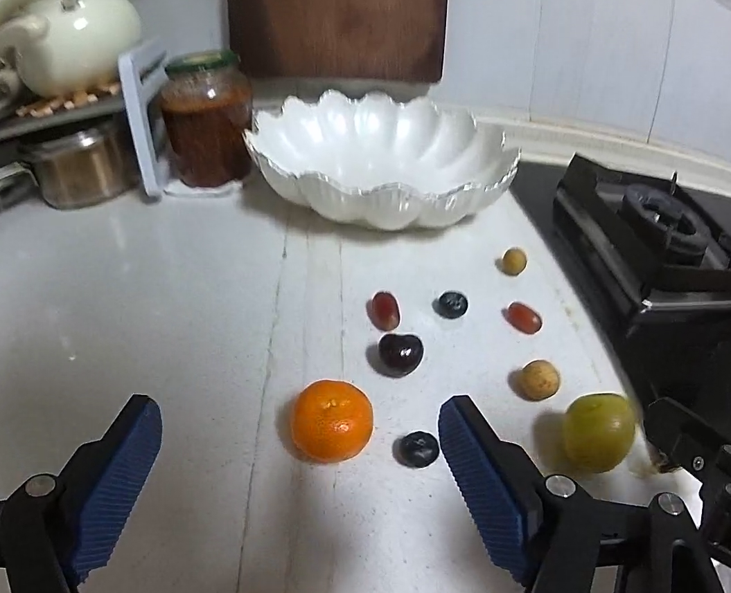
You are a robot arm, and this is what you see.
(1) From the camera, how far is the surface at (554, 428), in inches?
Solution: Its depth is about 10 in.
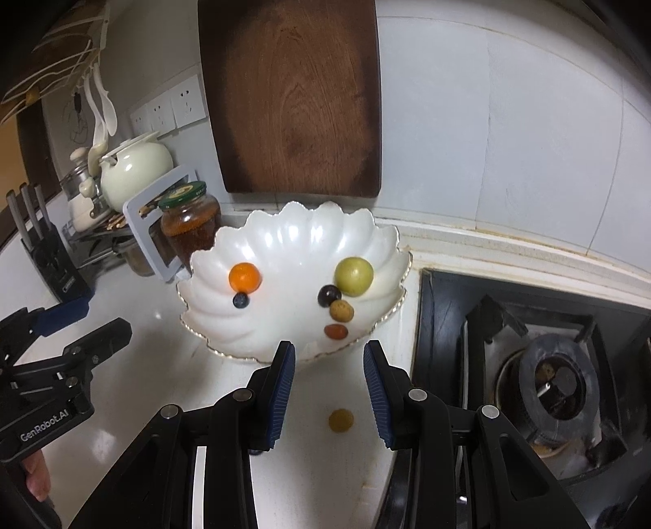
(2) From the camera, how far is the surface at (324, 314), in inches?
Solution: Its depth is about 12 in.
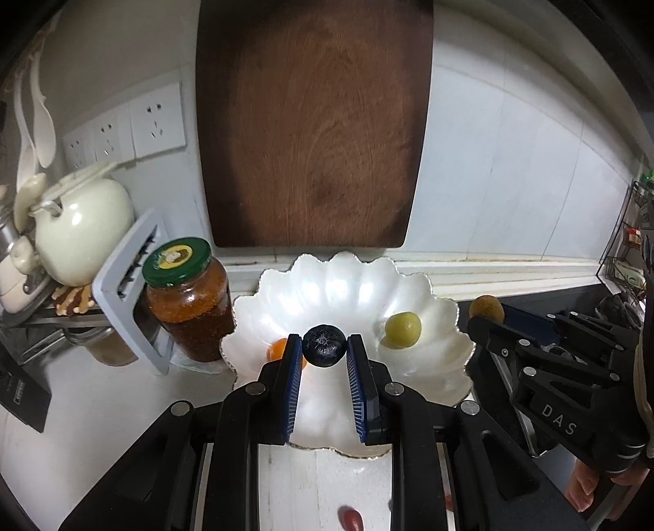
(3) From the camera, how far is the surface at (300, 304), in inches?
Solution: Its depth is about 14 in.
